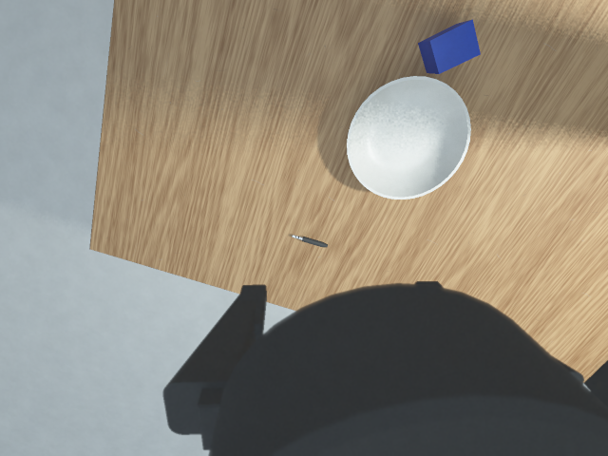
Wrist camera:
### Point column 39, row 443 — depth?
74.4 inches from the camera.

### Let me check the distance from point column 270, row 239 to the plug located at column 311, row 241.
About 2.1 inches apart.

### Tell me how far into the scene the bowl located at column 408, row 138 sits, measured from the camera.
That's 14.7 inches.

### Looking at this photo, what's the depth of the block located at column 449, row 47?
Depth: 12.1 inches.

### From this vantage point, how far off is point column 493, row 186?
It's about 15.8 inches away.

### Camera distance of the plug located at column 311, row 241?
The depth is 16.8 inches.

### What's the length of the vector from the block located at column 449, row 47 to point column 249, row 229?
Somewhere around 11.1 inches.

### Let me know the depth of point column 249, row 229.
I'd say 16.8 inches.

